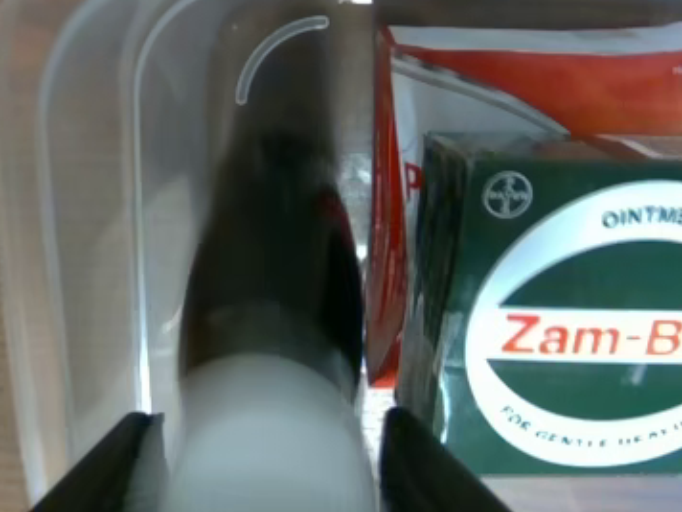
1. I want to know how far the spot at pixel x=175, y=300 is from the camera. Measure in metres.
0.186m.
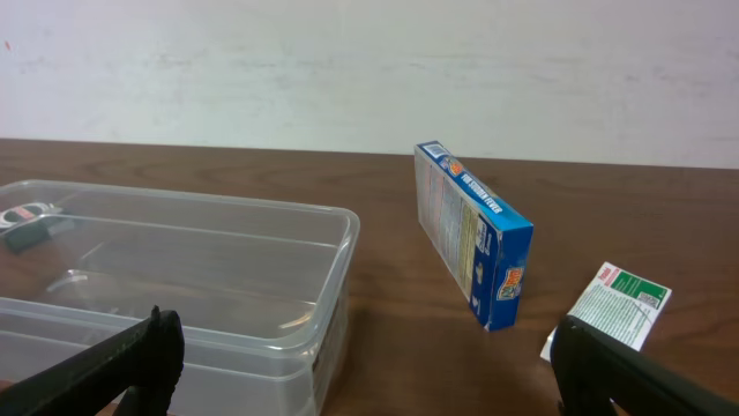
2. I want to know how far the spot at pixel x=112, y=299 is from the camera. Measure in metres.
0.330m.
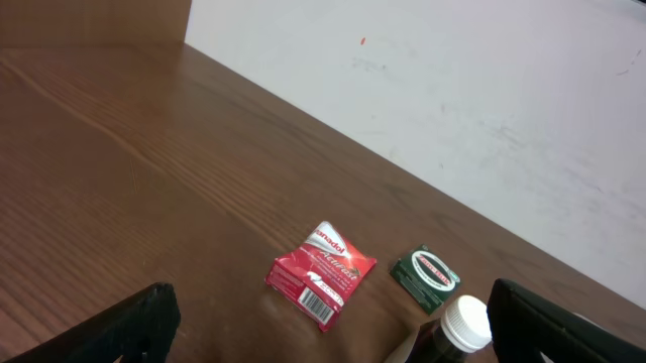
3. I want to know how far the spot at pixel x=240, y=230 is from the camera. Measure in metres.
0.339m.
